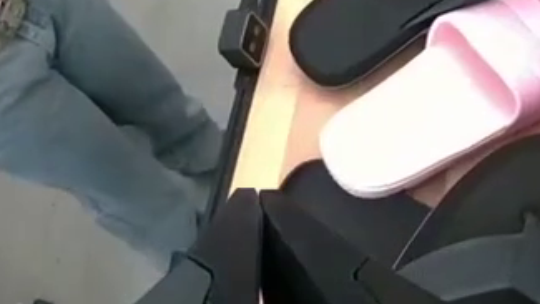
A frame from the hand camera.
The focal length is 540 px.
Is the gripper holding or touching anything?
The gripper's jaws look closed with nothing visible between them, though it's unclear whether they're touching the dark footwear beneath.
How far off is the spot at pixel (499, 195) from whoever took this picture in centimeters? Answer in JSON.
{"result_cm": 35.3}
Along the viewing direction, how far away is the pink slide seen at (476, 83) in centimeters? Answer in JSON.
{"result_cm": 42.6}
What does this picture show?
A black gripper is over a wooden surface with a pink slide and some black footwear on it, and a person in blue jeans is off to the left.
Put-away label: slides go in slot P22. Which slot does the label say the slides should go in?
The label says the slides go in slot P22.
